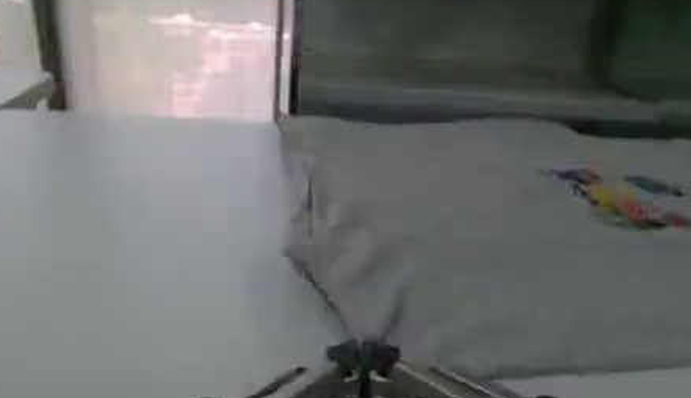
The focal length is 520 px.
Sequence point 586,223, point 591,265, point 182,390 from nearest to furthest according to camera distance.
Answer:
point 182,390, point 591,265, point 586,223

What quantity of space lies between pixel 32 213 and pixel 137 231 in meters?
0.075

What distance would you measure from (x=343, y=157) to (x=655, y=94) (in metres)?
1.183

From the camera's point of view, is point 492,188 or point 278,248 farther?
point 492,188

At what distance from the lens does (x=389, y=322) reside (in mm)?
263

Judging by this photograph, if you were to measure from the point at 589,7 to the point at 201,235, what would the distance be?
154.6 cm

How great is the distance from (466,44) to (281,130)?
3.640ft

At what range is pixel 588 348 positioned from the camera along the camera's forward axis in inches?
10.27

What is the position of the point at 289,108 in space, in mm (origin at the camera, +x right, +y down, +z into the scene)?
(-113, -177, 1030)

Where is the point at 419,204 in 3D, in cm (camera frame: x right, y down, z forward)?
(5.8, 0.5, 41.5)

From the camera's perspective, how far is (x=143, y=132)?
51.4 cm

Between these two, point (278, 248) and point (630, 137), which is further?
point (630, 137)

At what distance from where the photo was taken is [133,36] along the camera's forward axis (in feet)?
5.192

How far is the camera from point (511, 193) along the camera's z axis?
0.458 metres

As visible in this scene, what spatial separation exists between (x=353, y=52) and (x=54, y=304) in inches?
51.98

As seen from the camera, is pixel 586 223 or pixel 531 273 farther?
pixel 586 223

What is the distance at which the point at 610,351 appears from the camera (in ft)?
0.853

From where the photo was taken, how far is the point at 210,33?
159.8cm

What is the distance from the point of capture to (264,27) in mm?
1599

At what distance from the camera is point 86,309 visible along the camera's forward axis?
0.826 ft

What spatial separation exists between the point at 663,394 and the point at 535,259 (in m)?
0.122

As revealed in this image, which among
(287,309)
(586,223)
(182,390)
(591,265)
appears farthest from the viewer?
(586,223)

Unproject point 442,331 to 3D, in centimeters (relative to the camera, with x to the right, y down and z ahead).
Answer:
(4.9, 6.8, 26.2)
